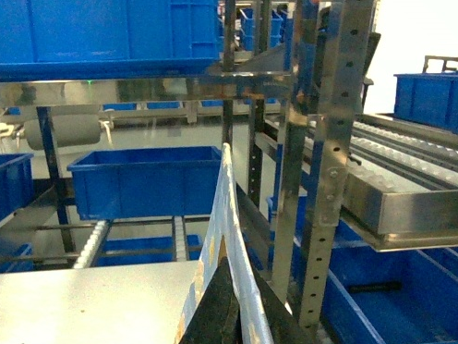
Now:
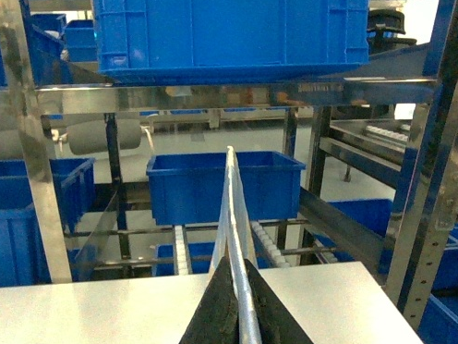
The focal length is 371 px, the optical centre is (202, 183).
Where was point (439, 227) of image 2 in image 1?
[323, 223]
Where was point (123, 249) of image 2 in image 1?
[66, 243]
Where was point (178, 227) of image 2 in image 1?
[101, 223]
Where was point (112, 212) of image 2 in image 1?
[42, 207]
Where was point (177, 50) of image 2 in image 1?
[17, 46]
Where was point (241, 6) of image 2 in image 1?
[79, 1]
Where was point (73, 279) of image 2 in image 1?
out of view
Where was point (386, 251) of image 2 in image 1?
[270, 247]
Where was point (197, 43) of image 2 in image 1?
[36, 39]
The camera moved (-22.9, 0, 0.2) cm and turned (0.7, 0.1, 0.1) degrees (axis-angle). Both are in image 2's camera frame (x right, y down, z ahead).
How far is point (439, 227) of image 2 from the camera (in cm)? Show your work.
Same point in image 1: (323, 223)
Lens distortion: small
Corrected for the turn = (323, 223) rotated by (-0.7, -0.1, -0.1) degrees = (323, 227)
Disparity in x = 323 - 439 = -116 px
Pixels from centre = 323 - 202 = 121 px
Depth = (focal length · move right - pixels from centre · move ahead) / disparity = (371 · (-22.9) - 121 · 0.2) / (-116) = (-8495.9 - 24.2) / (-116) = -8520.1 / (-116) = 73.4 cm
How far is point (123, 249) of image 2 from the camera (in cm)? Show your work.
Same point in image 1: (66, 243)
Lens distortion: small
Corrected for the turn = (66, 243) rotated by (-0.7, -0.1, -0.1) degrees = (65, 248)
Disparity in x = 65 - 123 = -58 px
Pixels from centre = 65 - 202 = -137 px
Depth = (focal length · move right - pixels from centre · move ahead) / disparity = (371 · (-22.9) - (-137) · 0.2) / (-58) = (-8495.9 - (-27.4)) / (-58) = -8468.5 / (-58) = 146.0 cm
